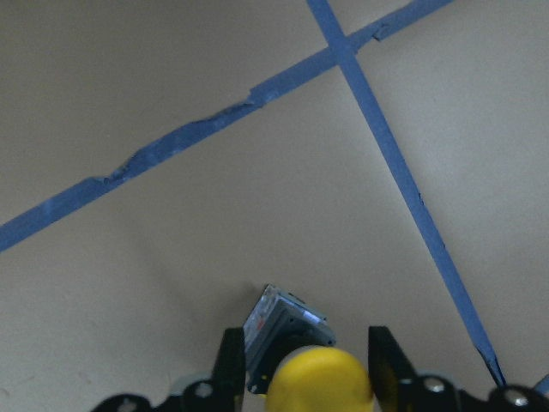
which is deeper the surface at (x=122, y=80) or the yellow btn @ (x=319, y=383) That would be the surface at (x=122, y=80).
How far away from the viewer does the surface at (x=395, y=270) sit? Depth: 22.1 cm.
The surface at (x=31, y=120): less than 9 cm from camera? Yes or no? No.
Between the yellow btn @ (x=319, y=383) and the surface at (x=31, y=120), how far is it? About 16.1 cm.
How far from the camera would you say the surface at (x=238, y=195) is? Maybe 19.8 cm.
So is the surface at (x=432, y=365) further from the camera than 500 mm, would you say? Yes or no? No.
